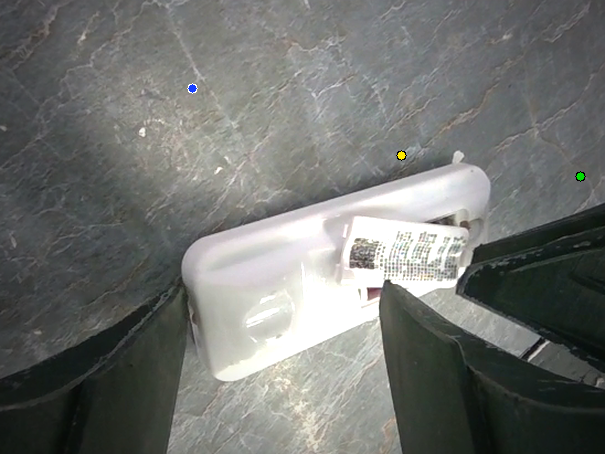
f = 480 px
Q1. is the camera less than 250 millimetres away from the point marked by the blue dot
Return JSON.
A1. {"result": true}

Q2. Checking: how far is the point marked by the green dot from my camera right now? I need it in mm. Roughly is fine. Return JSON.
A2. {"result_mm": 273}

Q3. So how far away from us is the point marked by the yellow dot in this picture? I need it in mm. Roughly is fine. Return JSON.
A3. {"result_mm": 191}

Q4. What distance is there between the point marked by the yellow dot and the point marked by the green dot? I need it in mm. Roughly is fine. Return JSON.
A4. {"result_mm": 145}

